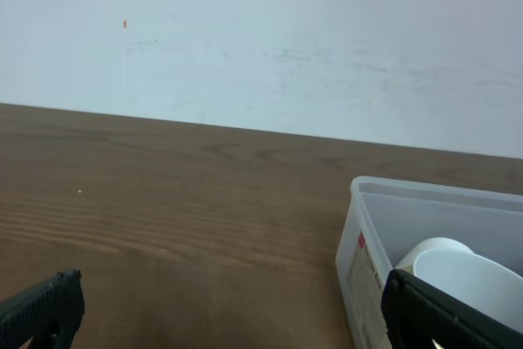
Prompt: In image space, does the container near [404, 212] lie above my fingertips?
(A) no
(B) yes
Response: B

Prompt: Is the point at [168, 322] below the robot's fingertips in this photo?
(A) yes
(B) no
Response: A

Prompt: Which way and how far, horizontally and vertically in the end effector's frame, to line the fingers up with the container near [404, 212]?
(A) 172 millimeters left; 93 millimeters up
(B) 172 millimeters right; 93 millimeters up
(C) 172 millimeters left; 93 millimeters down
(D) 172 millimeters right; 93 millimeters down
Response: D

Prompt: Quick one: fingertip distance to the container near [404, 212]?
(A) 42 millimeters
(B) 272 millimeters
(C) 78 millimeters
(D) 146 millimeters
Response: B

